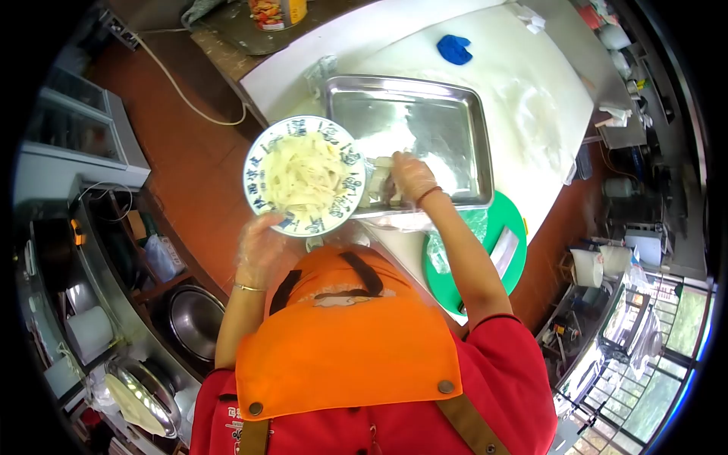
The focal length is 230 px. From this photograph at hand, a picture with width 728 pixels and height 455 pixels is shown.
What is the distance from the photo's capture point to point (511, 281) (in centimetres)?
68.8

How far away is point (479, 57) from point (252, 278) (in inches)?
42.04

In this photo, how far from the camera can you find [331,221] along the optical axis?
1.263 ft

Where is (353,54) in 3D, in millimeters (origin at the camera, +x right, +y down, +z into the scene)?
(-38, -504, 531)

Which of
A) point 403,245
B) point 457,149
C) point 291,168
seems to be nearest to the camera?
point 291,168

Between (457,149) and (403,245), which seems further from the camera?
(403,245)

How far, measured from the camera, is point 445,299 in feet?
2.084

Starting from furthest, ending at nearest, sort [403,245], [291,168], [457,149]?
[403,245] → [457,149] → [291,168]

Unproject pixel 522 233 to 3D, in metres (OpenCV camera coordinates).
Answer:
(0.536, 0.013, 0.670)

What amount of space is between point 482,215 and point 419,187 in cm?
24.6

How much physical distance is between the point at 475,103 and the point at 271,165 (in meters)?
0.571

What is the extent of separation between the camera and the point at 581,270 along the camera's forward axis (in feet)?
4.885

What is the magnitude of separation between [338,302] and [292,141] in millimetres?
259

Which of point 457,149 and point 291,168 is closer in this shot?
point 291,168

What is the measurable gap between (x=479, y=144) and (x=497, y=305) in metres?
0.439

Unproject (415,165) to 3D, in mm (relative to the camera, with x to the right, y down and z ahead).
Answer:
(97, -127, 445)

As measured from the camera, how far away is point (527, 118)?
70.7 centimetres

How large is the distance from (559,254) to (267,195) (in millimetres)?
2351

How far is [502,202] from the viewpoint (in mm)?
646

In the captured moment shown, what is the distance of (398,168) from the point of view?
18.87 inches

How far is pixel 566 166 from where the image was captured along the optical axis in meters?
0.756

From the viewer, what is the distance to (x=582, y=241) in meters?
1.620
